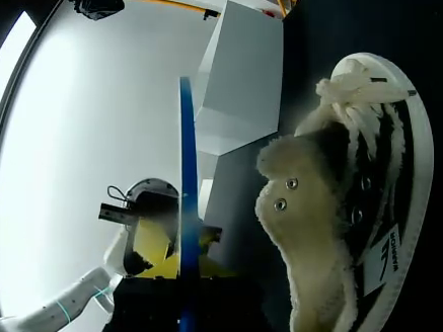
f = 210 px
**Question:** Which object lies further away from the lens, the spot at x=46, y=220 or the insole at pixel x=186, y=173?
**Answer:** spot at x=46, y=220

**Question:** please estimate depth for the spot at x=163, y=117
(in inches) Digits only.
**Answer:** 61.0

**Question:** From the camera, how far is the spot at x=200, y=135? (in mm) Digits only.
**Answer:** 507

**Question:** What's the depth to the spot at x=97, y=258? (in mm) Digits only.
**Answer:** 1354

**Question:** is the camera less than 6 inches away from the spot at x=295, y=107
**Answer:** No.

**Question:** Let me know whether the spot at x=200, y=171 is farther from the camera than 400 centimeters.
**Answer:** No.

